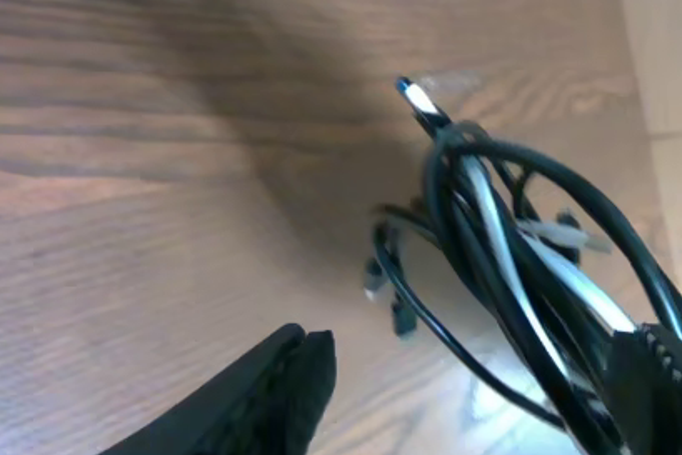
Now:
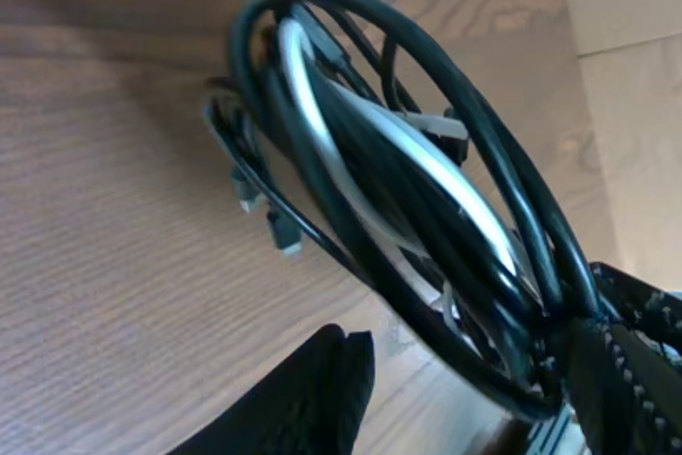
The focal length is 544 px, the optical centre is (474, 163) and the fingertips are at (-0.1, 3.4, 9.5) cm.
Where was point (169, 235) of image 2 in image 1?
[284, 301]
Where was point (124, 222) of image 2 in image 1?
[251, 287]
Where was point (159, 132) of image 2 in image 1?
[278, 208]
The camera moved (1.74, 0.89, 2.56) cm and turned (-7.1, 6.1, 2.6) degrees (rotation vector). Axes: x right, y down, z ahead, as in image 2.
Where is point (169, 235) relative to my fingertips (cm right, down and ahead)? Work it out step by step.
In image 1: (284, 301)
Lens distortion: small
Corrected for the turn = (284, 301) rotated by (7.1, -6.1, -2.6) degrees = (227, 245)
Disparity in x = 227 - 169 = 58 px
Pixels from centre = 227 - 474 = -247 px
Depth = (focal length · move right - pixels from centre · move ahead) / disparity = (544 · 1.74 - (-247) · 2.56) / 58 = (946.56 - (-632.32)) / 58 = 1578.88 / 58 = 27.2 cm
Right of the camera ≈ -15.4 cm
Down from the camera ≈ 3.6 cm
Offset = (right, down, depth) - fingertips = (-15.4, 3.6, 27.2) - (-0.1, 3.4, 9.5) = (-15.3, 0.2, 17.7) cm
Between the fingers? no
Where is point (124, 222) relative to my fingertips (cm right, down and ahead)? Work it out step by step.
In image 1: (251, 287)
Lens distortion: small
Corrected for the turn = (251, 287) rotated by (7.1, -6.1, -2.6) degrees = (190, 234)
Disparity in x = 190 - 124 = 66 px
Pixels from centre = 190 - 474 = -284 px
Depth = (focal length · move right - pixels from centre · move ahead) / disparity = (544 · 1.74 - (-284) · 2.56) / 66 = (946.56 - (-727.04)) / 66 = 1673.6 / 66 = 25.4 cm
Right of the camera ≈ -16.6 cm
Down from the camera ≈ 2.8 cm
Offset = (right, down, depth) - fingertips = (-16.6, 2.8, 25.4) - (-0.1, 3.4, 9.5) = (-16.5, -0.6, 15.9) cm
Between the fingers? no
